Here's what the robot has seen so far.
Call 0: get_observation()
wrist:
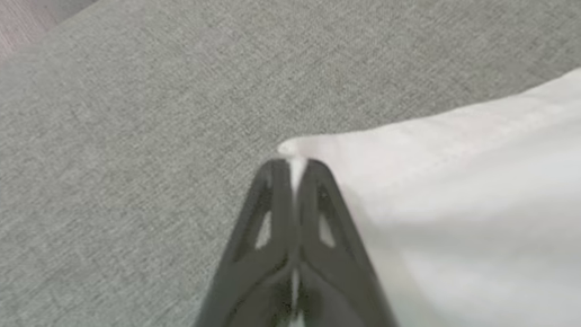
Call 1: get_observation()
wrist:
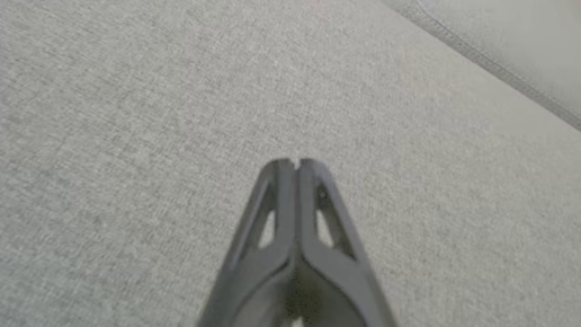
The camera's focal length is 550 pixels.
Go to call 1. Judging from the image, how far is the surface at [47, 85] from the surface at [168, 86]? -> 4.6 cm
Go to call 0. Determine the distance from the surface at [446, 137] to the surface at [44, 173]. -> 12.5 cm
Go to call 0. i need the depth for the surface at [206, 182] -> 16.3 cm
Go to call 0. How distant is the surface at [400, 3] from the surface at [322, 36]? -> 2.9 cm
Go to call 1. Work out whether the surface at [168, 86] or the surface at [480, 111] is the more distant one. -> The surface at [480, 111]
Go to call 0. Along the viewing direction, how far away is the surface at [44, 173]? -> 17.7 cm
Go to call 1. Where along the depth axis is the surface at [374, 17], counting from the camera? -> 38.5 cm
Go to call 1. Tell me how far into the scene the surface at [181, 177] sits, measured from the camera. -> 19.2 cm
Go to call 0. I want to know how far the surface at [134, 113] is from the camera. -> 18.2 cm
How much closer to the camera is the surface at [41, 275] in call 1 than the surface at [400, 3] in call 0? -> 3.4 cm
